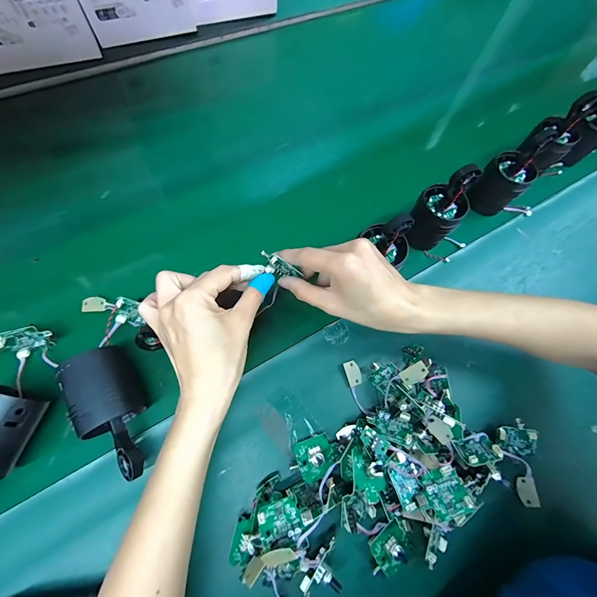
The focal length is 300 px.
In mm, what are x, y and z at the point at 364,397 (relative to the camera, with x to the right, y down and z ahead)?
(70, 106, 317)

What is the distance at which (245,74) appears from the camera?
2.125ft

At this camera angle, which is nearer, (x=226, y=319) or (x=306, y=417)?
(x=226, y=319)

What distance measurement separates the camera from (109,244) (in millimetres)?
751

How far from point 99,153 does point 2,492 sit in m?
0.60

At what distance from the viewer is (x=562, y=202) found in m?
0.42

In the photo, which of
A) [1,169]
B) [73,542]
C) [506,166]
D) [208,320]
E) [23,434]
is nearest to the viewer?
[208,320]

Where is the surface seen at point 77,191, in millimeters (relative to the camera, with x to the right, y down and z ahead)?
(-474, -231, 638)

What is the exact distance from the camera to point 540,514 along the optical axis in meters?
0.30

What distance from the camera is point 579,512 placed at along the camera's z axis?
30.5 cm

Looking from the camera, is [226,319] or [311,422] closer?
[226,319]

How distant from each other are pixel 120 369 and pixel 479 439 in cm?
35.7

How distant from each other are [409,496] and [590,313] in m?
0.23

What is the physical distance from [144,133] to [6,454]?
1.973 feet

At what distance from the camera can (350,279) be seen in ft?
0.78

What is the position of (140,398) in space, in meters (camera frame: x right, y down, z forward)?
(-0.153, 0.097, 0.288)

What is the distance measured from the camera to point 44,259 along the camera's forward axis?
661 mm

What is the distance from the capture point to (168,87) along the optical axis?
562 millimetres

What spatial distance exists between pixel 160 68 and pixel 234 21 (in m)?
0.15

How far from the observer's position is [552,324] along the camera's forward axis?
26.3 centimetres

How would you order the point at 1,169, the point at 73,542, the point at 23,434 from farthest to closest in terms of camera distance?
the point at 1,169, the point at 73,542, the point at 23,434

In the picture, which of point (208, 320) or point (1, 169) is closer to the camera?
point (208, 320)

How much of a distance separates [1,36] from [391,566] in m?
0.75
